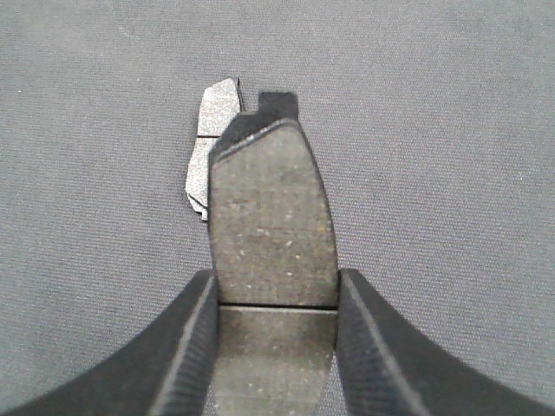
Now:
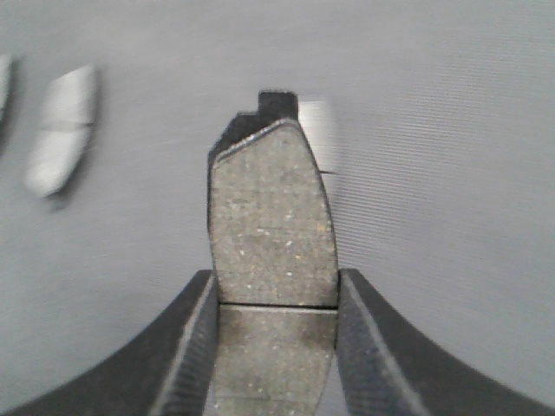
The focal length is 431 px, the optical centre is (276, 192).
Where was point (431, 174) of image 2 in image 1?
[335, 136]
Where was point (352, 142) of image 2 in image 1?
hidden
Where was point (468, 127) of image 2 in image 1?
[365, 95]
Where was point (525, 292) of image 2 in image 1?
[417, 228]
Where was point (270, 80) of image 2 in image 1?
[195, 64]
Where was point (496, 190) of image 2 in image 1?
[390, 145]
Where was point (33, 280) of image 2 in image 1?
out of view
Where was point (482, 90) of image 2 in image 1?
[375, 64]
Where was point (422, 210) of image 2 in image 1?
[329, 166]
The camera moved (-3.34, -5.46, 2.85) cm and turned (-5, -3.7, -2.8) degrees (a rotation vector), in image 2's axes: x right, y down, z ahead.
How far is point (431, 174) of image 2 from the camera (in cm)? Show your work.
In image 1: (335, 136)
Lens distortion: small
Corrected for the turn = (335, 136) rotated by (5, 3.7, 2.8) degrees = (368, 100)
Disparity in y = 100 - 174 = -74 px
Pixels from centre = 100 - 192 = -92 px
Depth = (focal length * move down - pixels from centre * move ahead) / disparity = (431 * (-5.46) - (-92) * 2.85) / (-74) = (-2353.26 - (-262.2)) / (-74) = -2091.06 / (-74) = 28.3 cm
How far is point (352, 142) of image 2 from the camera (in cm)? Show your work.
In image 1: hidden, so can't triangulate
Depth by eye ≈ 29.2 cm
